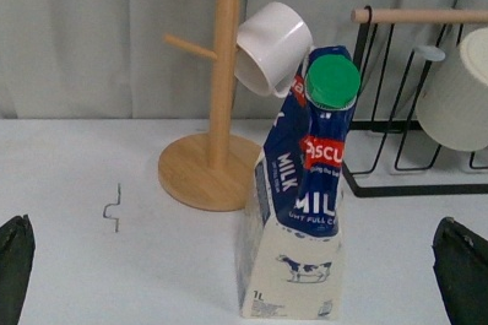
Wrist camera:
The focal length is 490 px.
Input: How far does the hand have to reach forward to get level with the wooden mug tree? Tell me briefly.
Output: 34.4 cm from the fingertips.
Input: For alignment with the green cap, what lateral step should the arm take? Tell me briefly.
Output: 7.9 cm to the right, approximately.
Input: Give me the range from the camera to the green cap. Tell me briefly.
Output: Estimated at 27.7 cm.
